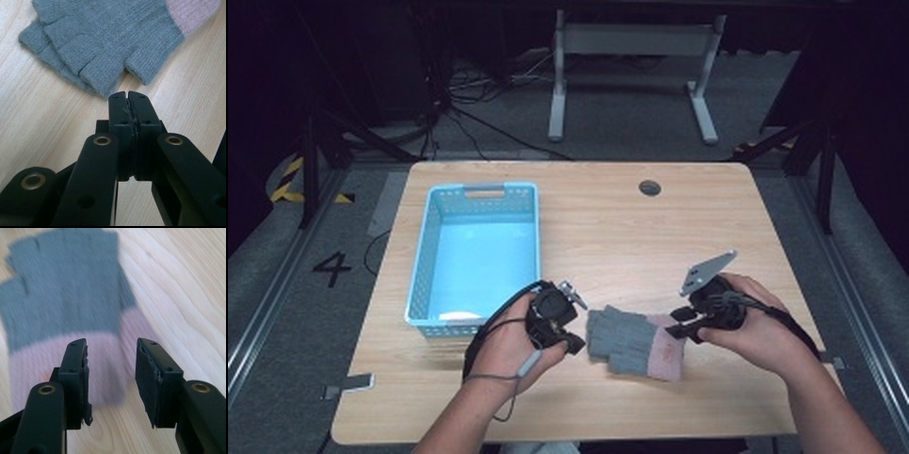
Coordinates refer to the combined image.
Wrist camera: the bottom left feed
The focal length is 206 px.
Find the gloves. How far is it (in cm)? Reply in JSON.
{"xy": [70, 288], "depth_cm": 17.5}
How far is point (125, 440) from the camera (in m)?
0.158
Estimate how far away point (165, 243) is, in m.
0.188
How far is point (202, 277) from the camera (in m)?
0.180
